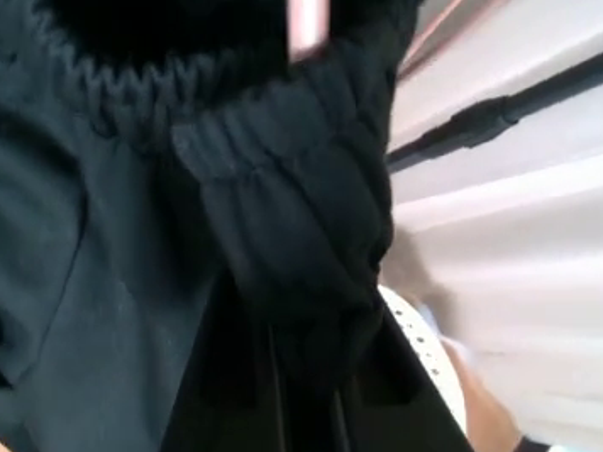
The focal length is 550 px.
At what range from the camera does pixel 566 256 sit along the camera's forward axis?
0.929 m

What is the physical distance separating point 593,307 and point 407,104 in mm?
474

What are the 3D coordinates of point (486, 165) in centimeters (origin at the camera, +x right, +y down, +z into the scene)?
(28.8, -9.4, 90.0)

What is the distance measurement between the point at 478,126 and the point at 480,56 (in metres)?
0.374

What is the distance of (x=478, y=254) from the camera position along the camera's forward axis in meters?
1.086

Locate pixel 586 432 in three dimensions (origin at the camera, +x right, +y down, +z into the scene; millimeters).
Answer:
(667, 489, 1320)

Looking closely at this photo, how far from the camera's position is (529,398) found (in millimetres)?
1386

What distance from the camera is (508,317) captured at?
3.855 feet

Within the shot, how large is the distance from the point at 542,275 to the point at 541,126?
0.321 meters

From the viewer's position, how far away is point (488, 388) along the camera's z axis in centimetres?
149.5

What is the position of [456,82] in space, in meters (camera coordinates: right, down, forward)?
(0.226, -0.212, 0.849)

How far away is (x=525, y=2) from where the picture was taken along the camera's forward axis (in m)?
0.686

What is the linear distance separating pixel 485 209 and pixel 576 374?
46.3cm

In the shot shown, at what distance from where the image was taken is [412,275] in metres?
1.309

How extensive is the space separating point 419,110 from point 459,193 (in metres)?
0.164

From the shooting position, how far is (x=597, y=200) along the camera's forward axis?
814mm

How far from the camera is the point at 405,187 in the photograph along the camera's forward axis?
3.591ft
